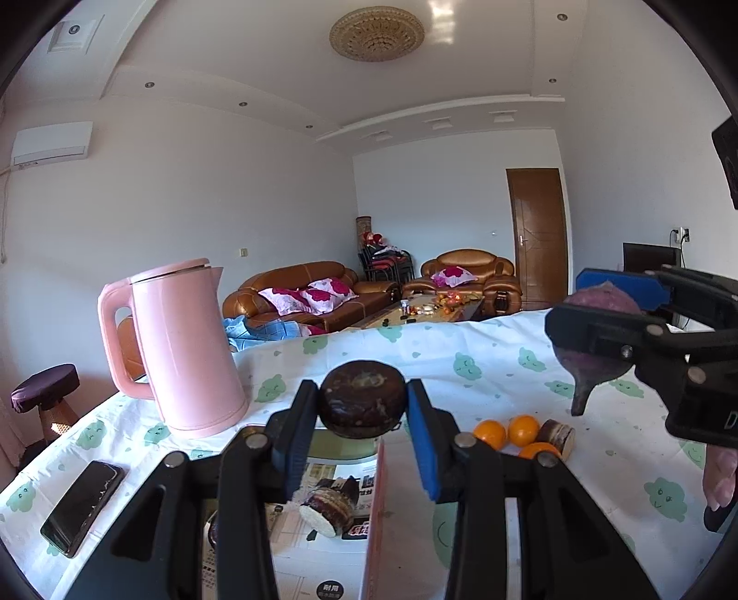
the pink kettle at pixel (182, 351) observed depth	30.1 cm.
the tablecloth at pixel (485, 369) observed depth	42.4 cm.
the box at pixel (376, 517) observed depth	15.2 cm.
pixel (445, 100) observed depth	278.4 cm.
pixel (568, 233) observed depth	330.1 cm.
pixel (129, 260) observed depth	169.7 cm.
